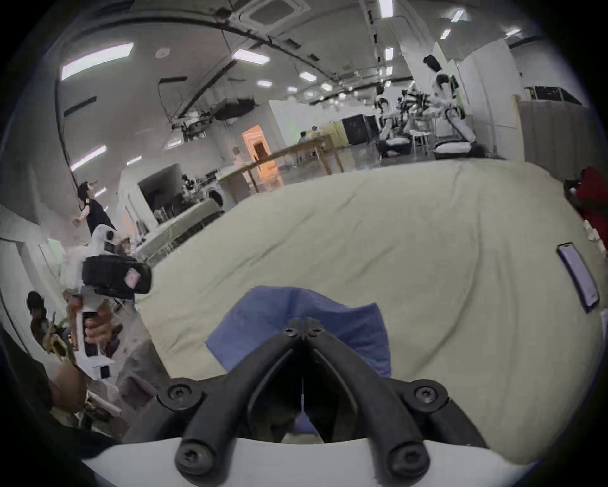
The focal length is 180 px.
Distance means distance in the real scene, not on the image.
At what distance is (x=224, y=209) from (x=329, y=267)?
2887 millimetres

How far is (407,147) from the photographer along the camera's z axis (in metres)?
2.789

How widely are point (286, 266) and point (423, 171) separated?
706mm

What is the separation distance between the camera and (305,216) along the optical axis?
0.600 meters

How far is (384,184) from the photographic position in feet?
2.046

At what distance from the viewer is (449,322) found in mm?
157

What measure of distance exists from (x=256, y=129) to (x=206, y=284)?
8.042m

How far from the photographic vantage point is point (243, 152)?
7358 mm

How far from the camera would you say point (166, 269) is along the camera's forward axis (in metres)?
0.704

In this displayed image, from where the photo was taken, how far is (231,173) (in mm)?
2294

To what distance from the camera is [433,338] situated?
0.152 metres

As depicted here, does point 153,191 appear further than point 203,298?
Yes

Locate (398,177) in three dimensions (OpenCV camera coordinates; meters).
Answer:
(0.392, -0.273, 0.645)

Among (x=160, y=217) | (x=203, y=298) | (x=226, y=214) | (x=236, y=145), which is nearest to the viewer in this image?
(x=203, y=298)

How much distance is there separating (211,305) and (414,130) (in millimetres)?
5076

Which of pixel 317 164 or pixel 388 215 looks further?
pixel 317 164

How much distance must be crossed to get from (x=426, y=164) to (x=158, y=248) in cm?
222.3

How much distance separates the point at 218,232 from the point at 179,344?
68.4 centimetres

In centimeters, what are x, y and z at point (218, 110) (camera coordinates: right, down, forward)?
(-310.3, -485.9, 488.7)

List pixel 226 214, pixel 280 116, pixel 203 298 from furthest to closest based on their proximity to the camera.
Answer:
1. pixel 280 116
2. pixel 226 214
3. pixel 203 298

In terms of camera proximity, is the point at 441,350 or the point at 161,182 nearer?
the point at 441,350

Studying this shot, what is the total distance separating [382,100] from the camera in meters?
2.437

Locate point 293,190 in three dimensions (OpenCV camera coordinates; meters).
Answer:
(-0.062, -0.320, 1.038)
